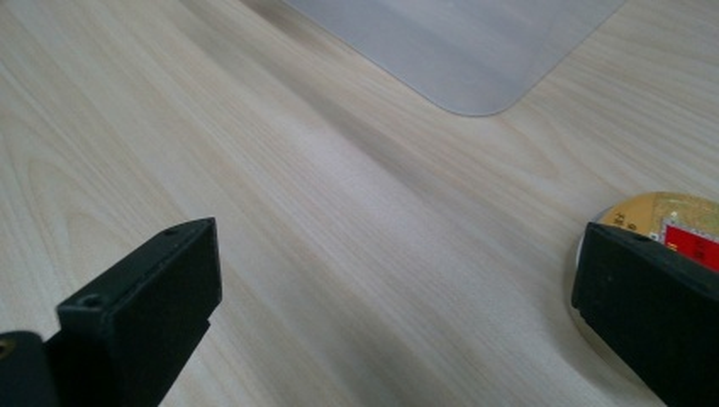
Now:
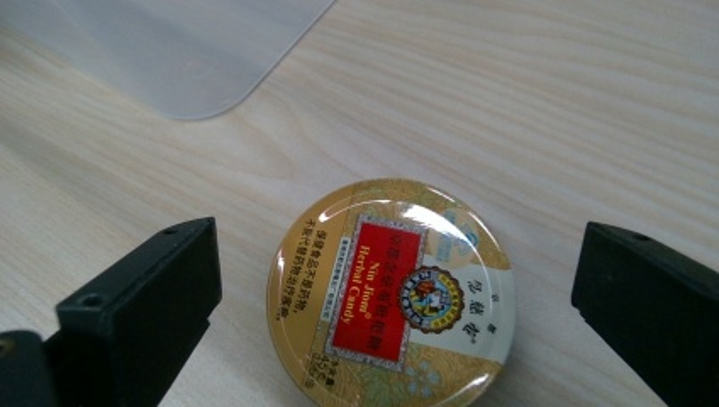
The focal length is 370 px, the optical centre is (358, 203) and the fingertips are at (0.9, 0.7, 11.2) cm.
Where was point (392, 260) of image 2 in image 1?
[698, 259]
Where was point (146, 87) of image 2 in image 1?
[423, 81]
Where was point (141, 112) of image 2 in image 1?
[420, 101]
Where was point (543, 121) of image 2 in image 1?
out of view
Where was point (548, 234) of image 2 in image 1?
out of view
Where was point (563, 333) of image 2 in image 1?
out of view
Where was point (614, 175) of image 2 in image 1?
out of view
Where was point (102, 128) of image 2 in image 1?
[388, 107]
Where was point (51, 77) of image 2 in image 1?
[342, 59]
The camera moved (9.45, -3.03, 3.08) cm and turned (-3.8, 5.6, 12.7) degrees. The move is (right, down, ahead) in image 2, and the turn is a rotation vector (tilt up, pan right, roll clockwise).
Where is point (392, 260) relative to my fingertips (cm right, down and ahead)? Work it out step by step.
Match in image 1: (698, 259)
Lens distortion: small
Corrected for the turn = (698, 259) rotated by (3.8, -5.6, -12.7) degrees = (637, 165)
Disparity in x = 637 - 392 = 245 px
Pixels from centre = 637 - 358 = 279 px
Depth = (focal length * move right - pixels from centre * move ahead) / disparity = (370 * 9.45 - 279 * 3.08) / 245 = (3496.5 - 859.32) / 245 = 2637.18 / 245 = 10.8 cm
Right of the camera = (x - centre x) * depth / focal length = (392 - 358) * 10.8 / 370 = 1.0 cm
Down from the camera = (y - centre y) * depth / focal length = (260 - 203) * 10.8 / 370 = 1.7 cm
Offset = (right, down, depth) - fingertips = (1.0, 1.7, 10.8) - (0.9, 0.7, 11.2) = (0.1, 1.0, -0.4) cm
Is that point where the fingertips would close? yes
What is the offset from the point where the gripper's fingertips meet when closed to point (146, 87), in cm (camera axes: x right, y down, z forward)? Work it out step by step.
Match in image 1: (423, 81)
Lens distortion: small
Corrected for the turn = (423, 81) rotated by (3.8, -5.6, -12.7) degrees = (356, 47)
Disparity in x = 356 - 146 = 210 px
Pixels from centre = 356 - 358 = -2 px
Depth = (focal length * move right - pixels from centre * move ahead) / disparity = (370 * 9.45 - (-2) * 3.08) / 210 = (3496.5 - (-6.16)) / 210 = 3502.66 / 210 = 16.7 cm
Right of the camera = (x - centre x) * depth / focal length = (146 - 358) * 16.7 / 370 = -9.6 cm
Down from the camera = (y - centre y) * depth / focal length = (87 - 203) * 16.7 / 370 = -5.2 cm
Offset = (right, down, depth) - fingertips = (-9.6, -5.2, 16.7) - (0.9, 0.7, 11.2) = (-10.5, -5.9, 5.5) cm
Is that point where the fingertips would close? no
